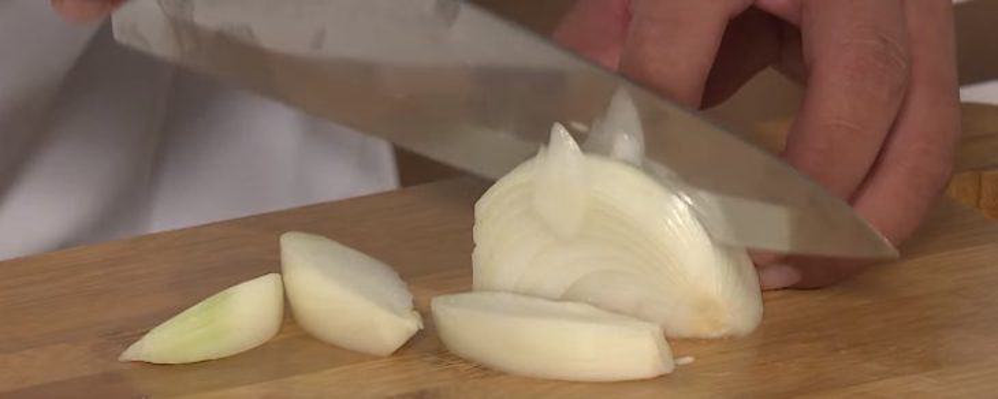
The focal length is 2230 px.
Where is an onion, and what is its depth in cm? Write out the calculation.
Pixel: (610, 239)
Edge pixels: (490, 190), (760, 302)
Size in the image = √((760 − 490)² + (302 − 190)²) = 292 px
Physical size ≈ 7.8 cm
Depth = focal length × physical size / size in the image = 2230 × 7.8 / 292 = 59.6 cm
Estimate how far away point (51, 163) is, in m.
0.709
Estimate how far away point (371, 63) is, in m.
0.619
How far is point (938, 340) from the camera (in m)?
0.589
